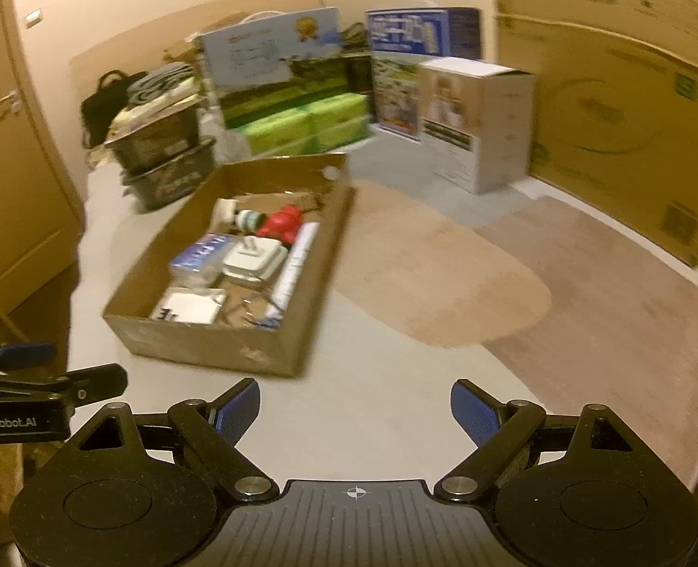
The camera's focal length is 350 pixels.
Of the point at [418, 345] and the point at [151, 234], the camera is closer to the point at [418, 345].
The point at [524, 268] lies at roughly 14 inches from the camera.
Along the camera's viewing axis, the point at [446, 75] is 16 inches out.
